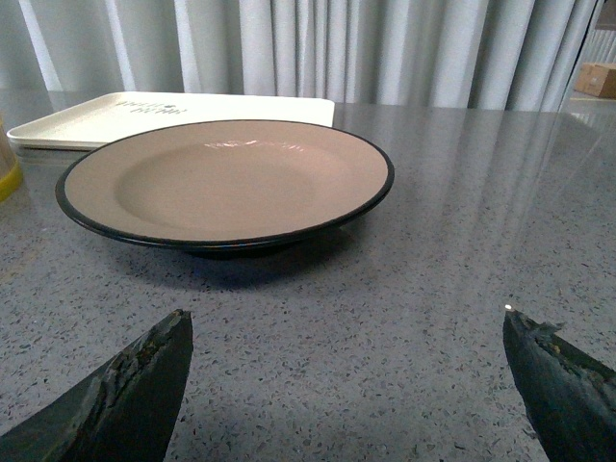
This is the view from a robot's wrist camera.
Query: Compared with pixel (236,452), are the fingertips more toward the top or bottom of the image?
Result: The fingertips are closer to the top edge than pixel (236,452).
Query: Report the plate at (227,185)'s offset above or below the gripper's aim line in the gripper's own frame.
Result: It's 4.9 cm down in the gripper's frame.
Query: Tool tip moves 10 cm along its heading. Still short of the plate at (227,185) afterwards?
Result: yes
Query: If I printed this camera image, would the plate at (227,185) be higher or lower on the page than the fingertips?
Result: In the camera image, the plate at (227,185) appears higher than the fingertips.
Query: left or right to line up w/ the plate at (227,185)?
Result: From what I can see, left.
